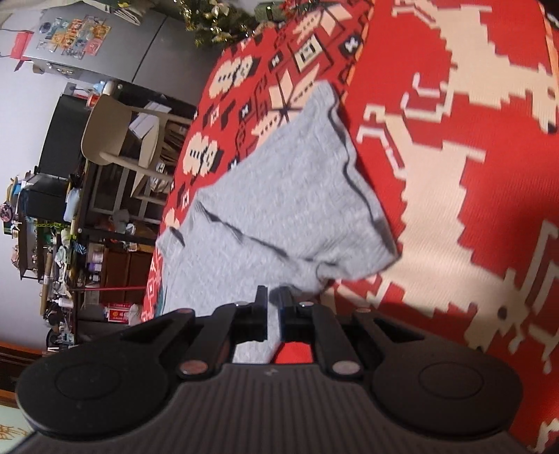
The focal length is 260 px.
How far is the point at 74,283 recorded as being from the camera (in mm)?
1496

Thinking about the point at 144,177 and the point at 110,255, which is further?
the point at 110,255

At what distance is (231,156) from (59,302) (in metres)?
2.181

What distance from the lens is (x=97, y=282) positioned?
1634mm

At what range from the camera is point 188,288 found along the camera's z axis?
25.7 cm

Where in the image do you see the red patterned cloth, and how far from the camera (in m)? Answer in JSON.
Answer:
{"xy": [454, 196], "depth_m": 0.089}

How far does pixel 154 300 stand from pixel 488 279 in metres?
0.424

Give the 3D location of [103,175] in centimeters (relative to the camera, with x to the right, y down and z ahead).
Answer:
(-121.2, -38.9, 158.4)

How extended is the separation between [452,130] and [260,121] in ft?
0.536

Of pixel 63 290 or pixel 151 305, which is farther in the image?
pixel 63 290

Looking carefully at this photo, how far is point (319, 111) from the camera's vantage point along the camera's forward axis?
153 millimetres

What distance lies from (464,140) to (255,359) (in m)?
0.177

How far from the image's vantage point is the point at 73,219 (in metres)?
1.273

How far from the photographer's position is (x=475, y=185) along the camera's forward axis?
0.082 m

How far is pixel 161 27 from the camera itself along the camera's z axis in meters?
1.094

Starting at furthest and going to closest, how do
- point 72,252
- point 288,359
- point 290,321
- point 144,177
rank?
point 72,252
point 144,177
point 288,359
point 290,321

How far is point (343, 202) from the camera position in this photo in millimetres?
128

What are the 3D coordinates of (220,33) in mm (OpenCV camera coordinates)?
(-256, -1022, 1056)
